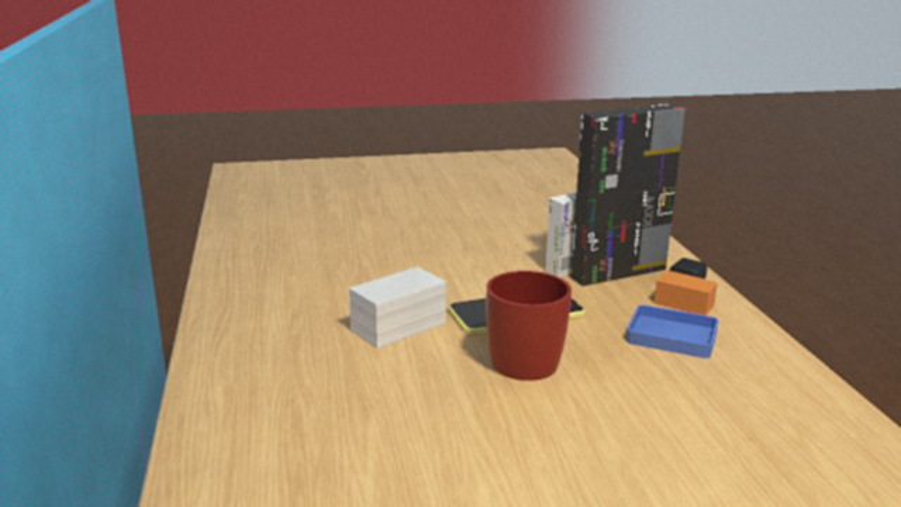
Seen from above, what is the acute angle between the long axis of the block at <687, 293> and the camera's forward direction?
58 degrees
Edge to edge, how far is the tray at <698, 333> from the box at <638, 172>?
95 mm
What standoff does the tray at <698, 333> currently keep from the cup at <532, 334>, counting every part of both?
85 mm
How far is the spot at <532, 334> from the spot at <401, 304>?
159 mm
